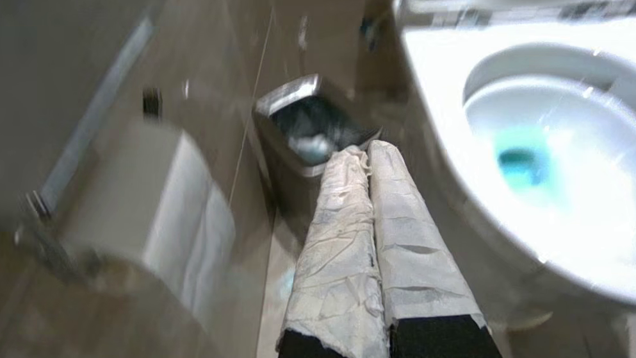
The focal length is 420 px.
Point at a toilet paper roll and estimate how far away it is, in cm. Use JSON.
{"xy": [148, 217], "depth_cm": 26.0}
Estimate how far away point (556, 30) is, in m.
0.651
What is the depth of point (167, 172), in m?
0.280
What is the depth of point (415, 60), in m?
0.634
